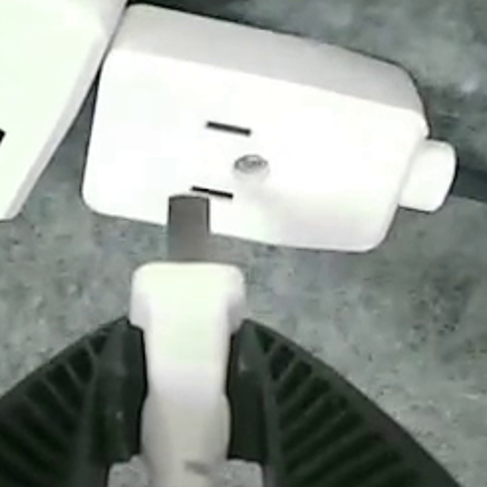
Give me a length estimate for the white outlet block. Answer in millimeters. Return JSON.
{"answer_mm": 59}
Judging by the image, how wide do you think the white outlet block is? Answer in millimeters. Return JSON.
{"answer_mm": 35}
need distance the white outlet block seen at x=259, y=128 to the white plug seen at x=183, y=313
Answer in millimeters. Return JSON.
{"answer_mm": 34}
